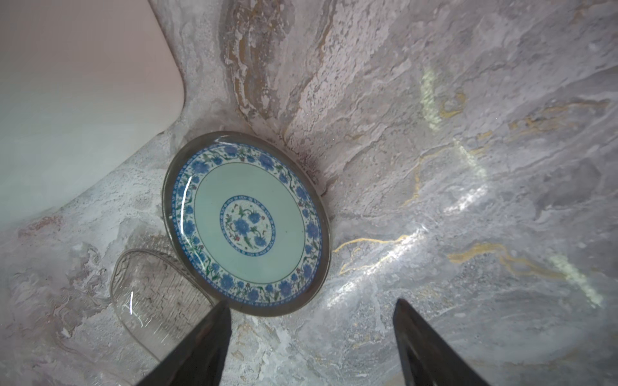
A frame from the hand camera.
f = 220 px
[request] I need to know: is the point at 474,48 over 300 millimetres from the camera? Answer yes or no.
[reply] No.
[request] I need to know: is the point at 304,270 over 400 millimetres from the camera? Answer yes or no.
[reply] No.
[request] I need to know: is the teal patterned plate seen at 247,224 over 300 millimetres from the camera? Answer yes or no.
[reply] No.
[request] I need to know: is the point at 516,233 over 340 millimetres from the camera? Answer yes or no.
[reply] No.
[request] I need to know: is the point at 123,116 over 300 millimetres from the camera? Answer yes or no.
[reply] No.
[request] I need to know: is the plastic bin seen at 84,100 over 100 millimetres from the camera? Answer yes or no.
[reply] Yes.
